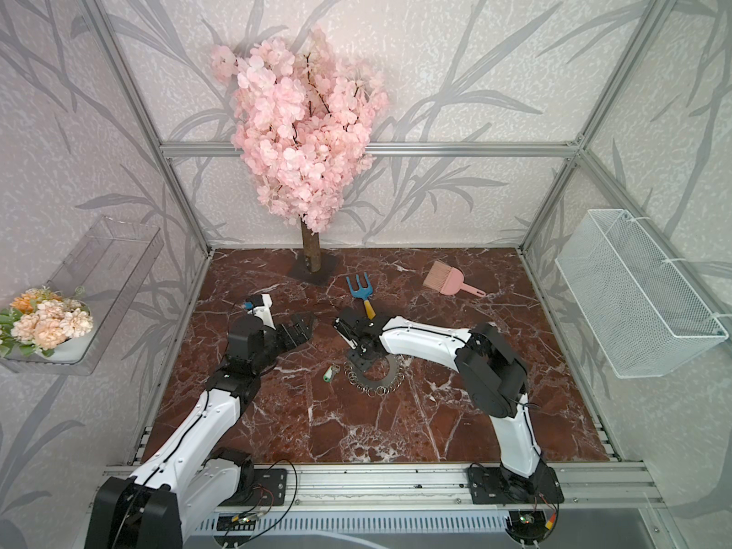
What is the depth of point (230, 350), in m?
0.624
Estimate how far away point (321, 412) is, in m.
0.862
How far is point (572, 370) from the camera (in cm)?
96.3
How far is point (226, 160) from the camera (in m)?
1.005
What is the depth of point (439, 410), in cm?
85.8
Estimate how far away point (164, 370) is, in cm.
98.1
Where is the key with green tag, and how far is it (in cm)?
(333, 369), 93.0 cm
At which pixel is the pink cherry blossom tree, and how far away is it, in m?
(303, 140), 0.761 m
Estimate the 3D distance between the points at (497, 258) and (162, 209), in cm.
111.5
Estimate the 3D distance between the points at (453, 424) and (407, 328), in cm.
37.0
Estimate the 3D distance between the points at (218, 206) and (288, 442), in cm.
76.6
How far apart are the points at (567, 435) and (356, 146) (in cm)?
86.7
